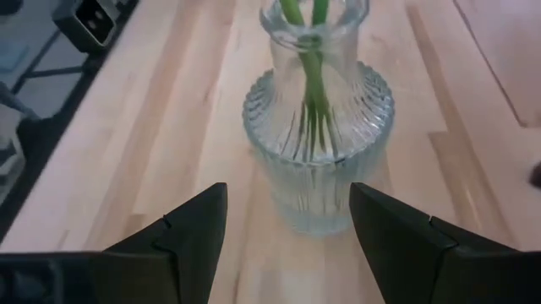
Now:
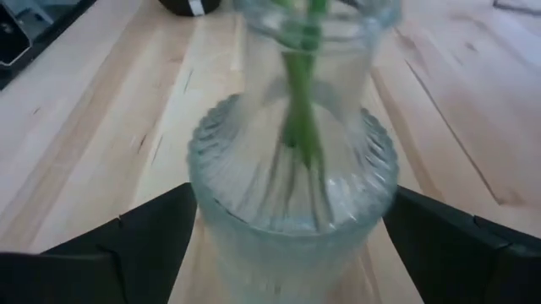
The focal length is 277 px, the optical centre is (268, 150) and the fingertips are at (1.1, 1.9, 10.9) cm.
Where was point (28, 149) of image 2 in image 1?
[129, 108]
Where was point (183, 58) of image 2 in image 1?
[232, 20]
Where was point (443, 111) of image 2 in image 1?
[482, 43]
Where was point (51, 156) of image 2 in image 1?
[146, 112]
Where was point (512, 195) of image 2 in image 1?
[537, 117]
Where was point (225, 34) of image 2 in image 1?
out of view
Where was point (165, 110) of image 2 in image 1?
[221, 68]
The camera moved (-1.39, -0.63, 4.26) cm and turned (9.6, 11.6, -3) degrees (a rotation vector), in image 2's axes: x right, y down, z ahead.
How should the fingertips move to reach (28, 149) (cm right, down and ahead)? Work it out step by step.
Same point in image 1: (129, 108)
Lens distortion: small, but the shift is too small to rely on once the turn is undone
Depth by eye ≈ 18.8 cm
Right of the camera ≈ -16.6 cm
Down from the camera ≈ 0.0 cm
From the fingertips = (right, down, depth) − fingertips = (-16.6, 0.0, 18.8) − (1.1, 1.9, 10.9) = (-17.7, -1.9, 7.9) cm
Between the fingers? no
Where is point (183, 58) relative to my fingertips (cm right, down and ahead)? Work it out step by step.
Same point in image 1: (232, 20)
Lens distortion: small
Corrected for the turn = (232, 20) rotated by (-9.6, -11.6, 3) degrees = (182, 66)
Shift in y = 66 − 58 = 8 px, too small to triangulate
Depth by eye ≈ 26.9 cm
Right of the camera = (x − centre x) × depth ÷ focal length = (183 − 268) × 26.9 ÷ 277 = -8.3 cm
Down from the camera = (y − centre y) × depth ÷ focal length = (58 − 150) × 26.9 ÷ 277 = -8.9 cm
From the fingertips = (right, down, depth) − fingertips = (-8.3, -8.9, 26.9) − (1.1, 1.9, 10.9) = (-9.4, -10.8, 16.0) cm
Between the fingers? no
